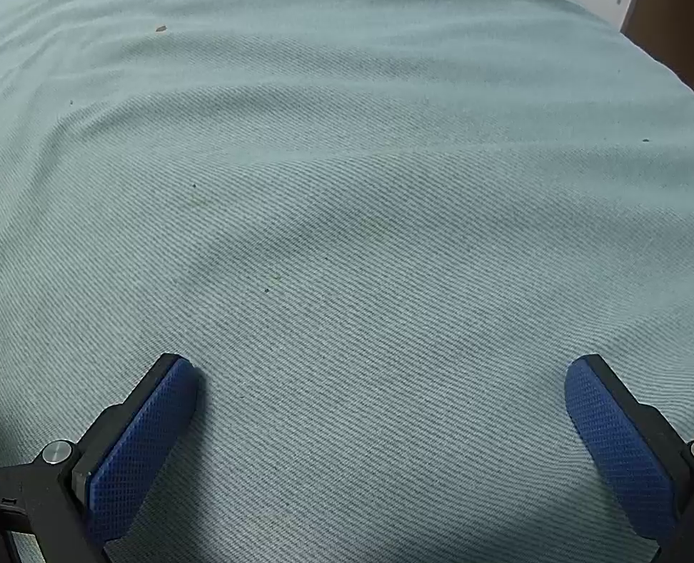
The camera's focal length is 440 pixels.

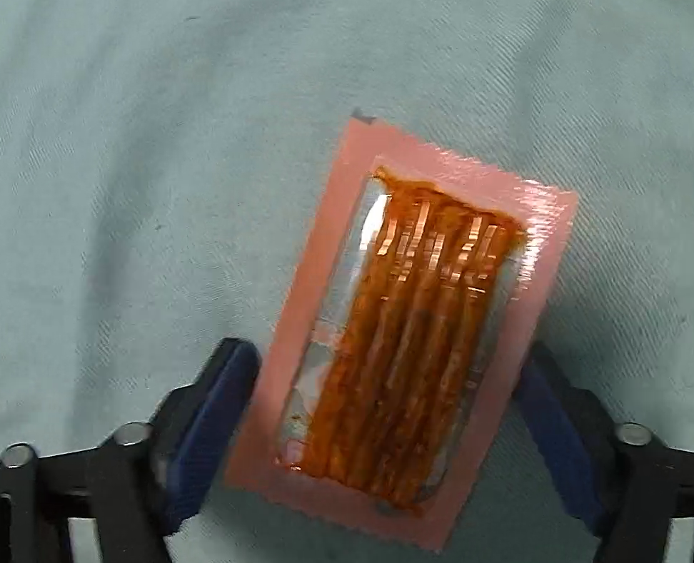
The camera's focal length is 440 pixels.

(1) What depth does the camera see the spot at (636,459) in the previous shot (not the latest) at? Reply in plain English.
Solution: 6.8cm from the camera.
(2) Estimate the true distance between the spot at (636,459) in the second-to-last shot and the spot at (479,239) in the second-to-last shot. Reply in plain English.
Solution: Close to 7.6cm.
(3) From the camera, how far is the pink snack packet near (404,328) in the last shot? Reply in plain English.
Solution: 11.1cm, roughly.
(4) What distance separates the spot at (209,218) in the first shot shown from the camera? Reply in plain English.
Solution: 12.5cm.
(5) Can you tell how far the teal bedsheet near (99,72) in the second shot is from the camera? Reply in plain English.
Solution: Close to 12.1cm.
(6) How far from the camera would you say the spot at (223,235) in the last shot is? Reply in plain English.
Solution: That's 11.7cm.
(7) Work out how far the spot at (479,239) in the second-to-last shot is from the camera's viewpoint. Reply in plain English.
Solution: Looks like 12.4cm.
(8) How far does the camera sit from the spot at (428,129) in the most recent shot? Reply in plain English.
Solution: Its depth is about 11.4cm.
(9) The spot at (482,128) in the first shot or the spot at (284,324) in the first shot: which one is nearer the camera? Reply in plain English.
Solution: That would be the spot at (284,324) in the first shot.
